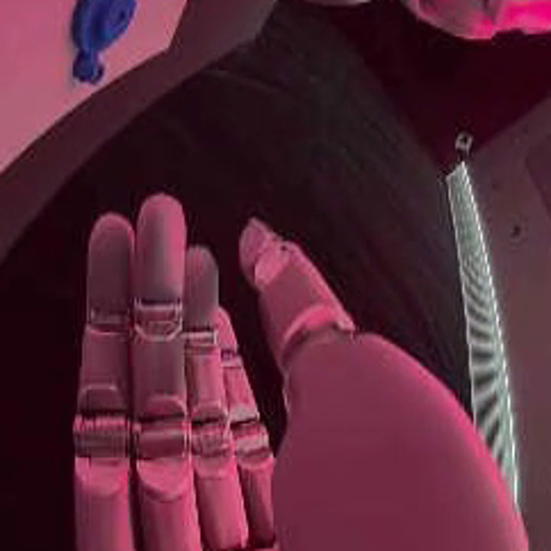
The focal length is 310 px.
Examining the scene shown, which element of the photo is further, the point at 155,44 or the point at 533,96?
the point at 533,96

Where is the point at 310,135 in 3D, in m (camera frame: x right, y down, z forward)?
(0.159, -0.542, 1.443)

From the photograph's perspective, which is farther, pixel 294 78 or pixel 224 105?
pixel 294 78

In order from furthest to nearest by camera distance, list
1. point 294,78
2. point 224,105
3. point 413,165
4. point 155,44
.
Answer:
point 413,165
point 294,78
point 224,105
point 155,44

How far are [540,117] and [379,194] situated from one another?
168.9 centimetres

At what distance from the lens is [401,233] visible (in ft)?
5.396

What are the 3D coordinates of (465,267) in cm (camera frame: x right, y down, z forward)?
(141.3, -10.5, 204.6)

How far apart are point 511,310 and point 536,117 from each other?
4.647ft

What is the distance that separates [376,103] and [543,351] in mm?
1771

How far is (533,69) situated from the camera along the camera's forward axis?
1806mm

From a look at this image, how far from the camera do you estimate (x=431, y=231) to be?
1.937 m

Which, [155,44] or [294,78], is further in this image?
[294,78]

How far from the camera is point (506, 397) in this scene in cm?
138.6

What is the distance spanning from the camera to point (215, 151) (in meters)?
1.063

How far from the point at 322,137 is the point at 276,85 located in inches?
11.98

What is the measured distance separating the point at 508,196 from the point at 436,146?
0.870 meters

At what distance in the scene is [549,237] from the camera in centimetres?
148.8

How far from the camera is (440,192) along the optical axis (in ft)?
7.847

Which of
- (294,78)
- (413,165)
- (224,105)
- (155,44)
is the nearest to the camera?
(155,44)

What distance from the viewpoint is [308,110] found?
1.521 m

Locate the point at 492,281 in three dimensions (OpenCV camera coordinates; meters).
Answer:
(1.492, -0.037, 1.807)

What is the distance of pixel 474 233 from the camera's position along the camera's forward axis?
211.1 cm

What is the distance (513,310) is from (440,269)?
0.527 metres
